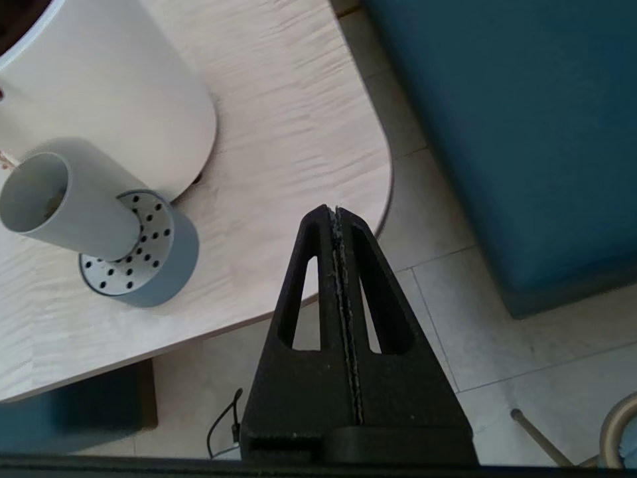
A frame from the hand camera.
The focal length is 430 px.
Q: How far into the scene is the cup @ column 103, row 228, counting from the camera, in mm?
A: 403 mm
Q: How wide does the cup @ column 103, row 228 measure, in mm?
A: 79 mm
